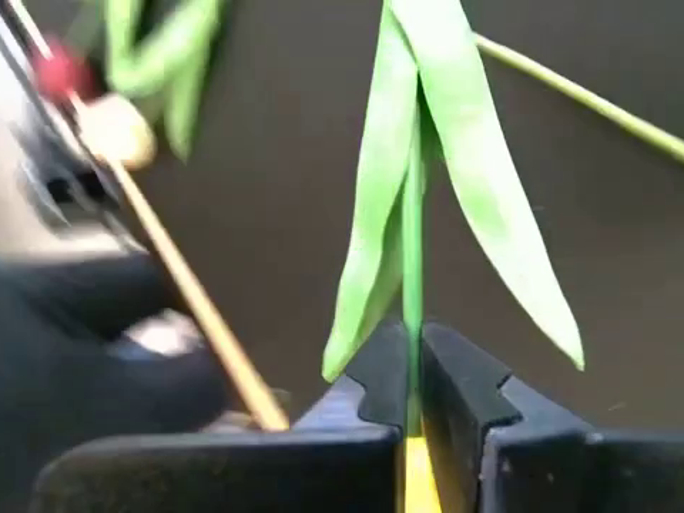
Depth estimate for the point at (593, 403), please. Reply in plain English.
That's 20.1 centimetres.

The point at (429, 255) or the point at (644, 109), which one's closer? Reply in plain English.
The point at (644, 109) is closer.

I need to know: is the point at (540, 388) nearer the camera than the point at (603, 167) is? True or false?
False.

which is nearer, the point at (659, 245) or the point at (489, 366)
Reply in plain English.
The point at (489, 366) sits closer.

If you measured straight from the point at (593, 403) to the point at (540, 388) with a ruler, what would you get? Reply in plain English.
Close to 2.4 centimetres.

Compute the norm of the vector from the point at (489, 366) to the point at (603, 167). Reply in plain English.
Estimated: 13.5 centimetres.

Measure the point at (659, 245) to the point at (429, 255), straight line. Reply in plain English.
approx 10.0 centimetres

